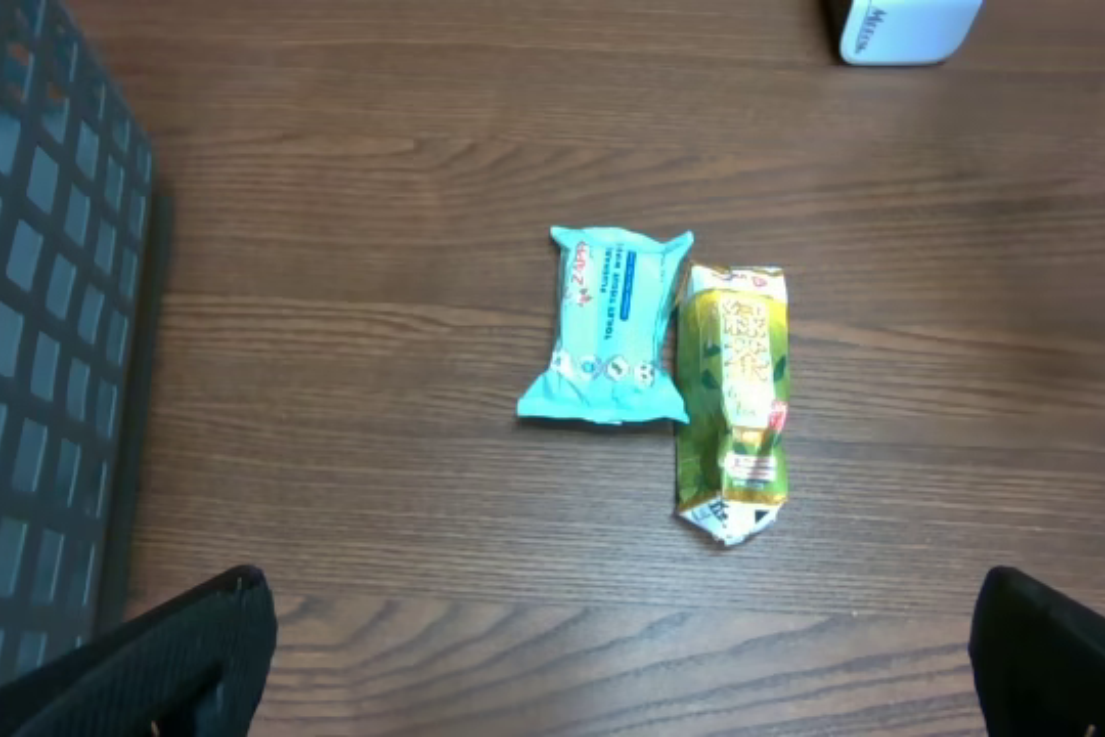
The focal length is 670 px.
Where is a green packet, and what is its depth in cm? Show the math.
Location: (735, 381)
Edges: (732, 269), (732, 543)
Span in pixels = 543 - 269 = 274 px
True span ≈ 14.0 cm
Distance from the camera = focal length * true span / span in pixels = 670 * 14.0 / 274 = 34.2 cm
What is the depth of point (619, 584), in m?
0.33
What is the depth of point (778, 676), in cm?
31.4
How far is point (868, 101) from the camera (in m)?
0.46
